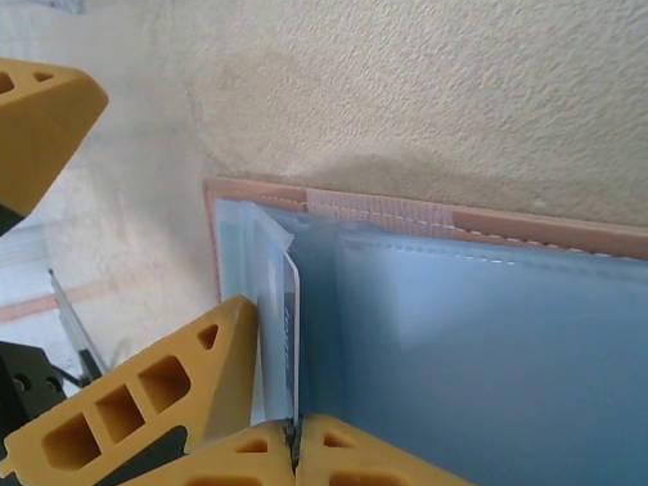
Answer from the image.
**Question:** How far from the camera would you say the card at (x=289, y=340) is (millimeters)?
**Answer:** Somewhere near 112 mm.

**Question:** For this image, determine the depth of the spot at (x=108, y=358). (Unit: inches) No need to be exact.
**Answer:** The spot at (x=108, y=358) sits about 17 in away.

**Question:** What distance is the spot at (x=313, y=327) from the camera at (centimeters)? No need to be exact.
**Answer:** Somewhere near 12 cm.

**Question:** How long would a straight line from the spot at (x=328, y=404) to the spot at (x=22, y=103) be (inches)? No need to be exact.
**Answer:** I'd say 5 in.

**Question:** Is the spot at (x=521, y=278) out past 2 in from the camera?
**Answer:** yes

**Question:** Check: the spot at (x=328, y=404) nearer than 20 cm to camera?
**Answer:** yes

